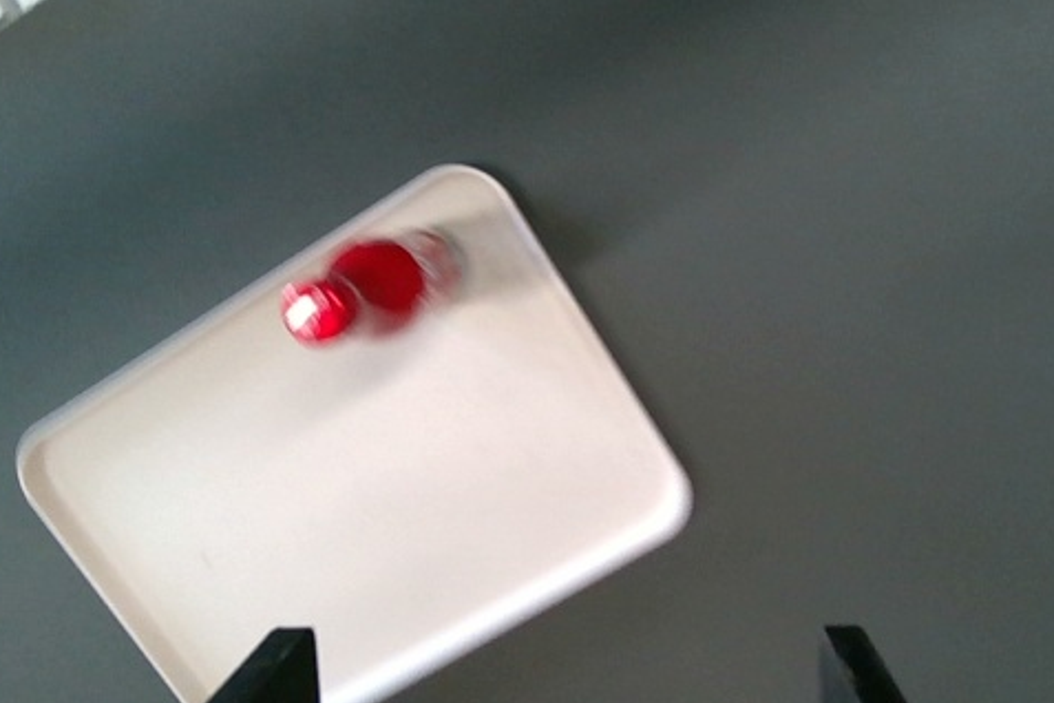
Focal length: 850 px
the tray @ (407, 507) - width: 14.4in.
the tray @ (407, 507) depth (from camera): 21.3in.
